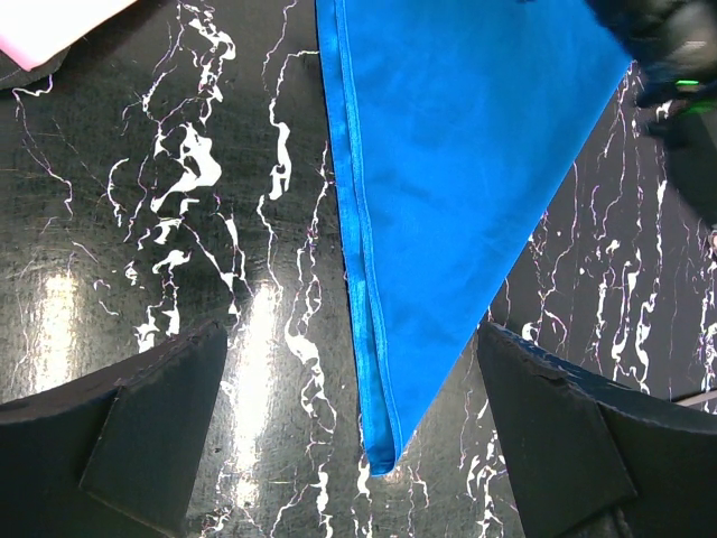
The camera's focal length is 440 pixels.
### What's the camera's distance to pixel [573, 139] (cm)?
Roughly 41.6 cm from the viewpoint.

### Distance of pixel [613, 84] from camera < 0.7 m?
yes

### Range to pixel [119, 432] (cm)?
Roughly 8.0 cm from the viewpoint.

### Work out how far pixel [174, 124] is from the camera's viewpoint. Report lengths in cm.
26.7 cm.

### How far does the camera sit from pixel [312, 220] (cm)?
It's about 30.8 cm away.

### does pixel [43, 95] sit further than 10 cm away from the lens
yes

